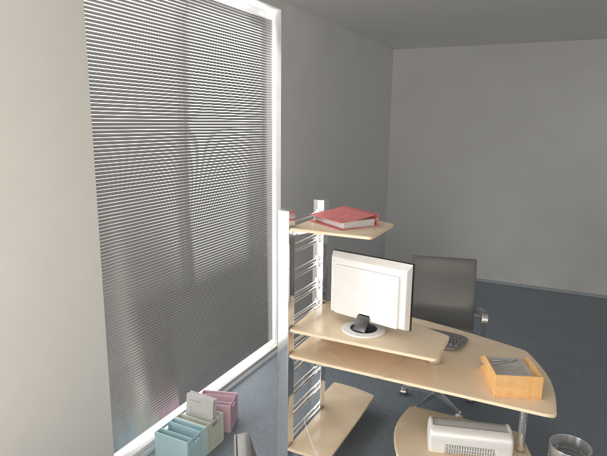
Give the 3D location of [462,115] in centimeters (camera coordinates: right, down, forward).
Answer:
(203, -144, 673)

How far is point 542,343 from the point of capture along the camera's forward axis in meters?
5.01

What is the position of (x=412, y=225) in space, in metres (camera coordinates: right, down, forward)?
(1.51, -0.03, 7.27)

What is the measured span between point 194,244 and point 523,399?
224 centimetres

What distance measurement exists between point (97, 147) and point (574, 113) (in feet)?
18.1

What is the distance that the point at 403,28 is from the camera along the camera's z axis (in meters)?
5.41

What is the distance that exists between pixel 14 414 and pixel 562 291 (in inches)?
241

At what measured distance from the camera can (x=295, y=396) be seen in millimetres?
3984

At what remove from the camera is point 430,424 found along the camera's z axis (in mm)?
2869

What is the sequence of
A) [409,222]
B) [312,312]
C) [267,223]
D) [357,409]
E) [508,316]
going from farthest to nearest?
[409,222] > [508,316] > [267,223] > [357,409] > [312,312]

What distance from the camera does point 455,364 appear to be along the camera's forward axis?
292 cm

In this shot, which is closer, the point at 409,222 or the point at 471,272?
the point at 471,272

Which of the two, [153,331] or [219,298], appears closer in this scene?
[153,331]

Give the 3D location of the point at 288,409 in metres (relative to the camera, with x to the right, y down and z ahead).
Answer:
(-0.09, 1.07, 3.10)

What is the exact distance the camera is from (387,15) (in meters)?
4.74

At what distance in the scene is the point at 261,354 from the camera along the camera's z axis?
15.0 feet

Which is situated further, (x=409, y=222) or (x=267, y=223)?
(x=409, y=222)

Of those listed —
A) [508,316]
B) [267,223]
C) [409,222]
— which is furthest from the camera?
[409,222]

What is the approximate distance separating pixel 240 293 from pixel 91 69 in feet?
6.97

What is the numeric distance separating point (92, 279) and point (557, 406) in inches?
132

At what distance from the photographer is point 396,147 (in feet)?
23.5

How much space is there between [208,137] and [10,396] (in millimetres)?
2013

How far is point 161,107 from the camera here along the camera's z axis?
321 centimetres
